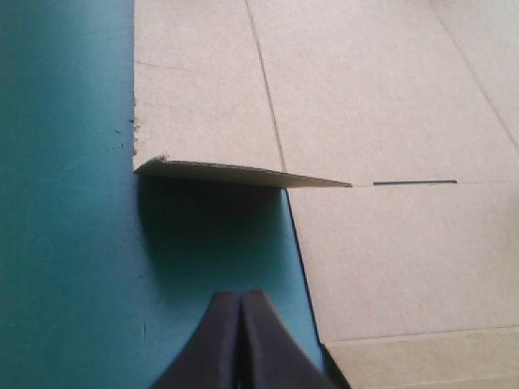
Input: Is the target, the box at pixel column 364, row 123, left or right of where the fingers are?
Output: right
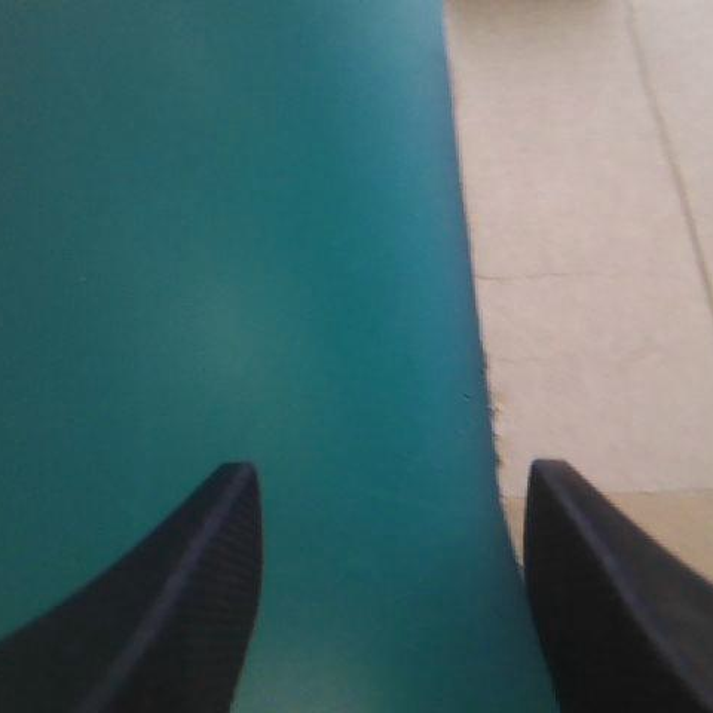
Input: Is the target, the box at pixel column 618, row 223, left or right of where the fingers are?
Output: right
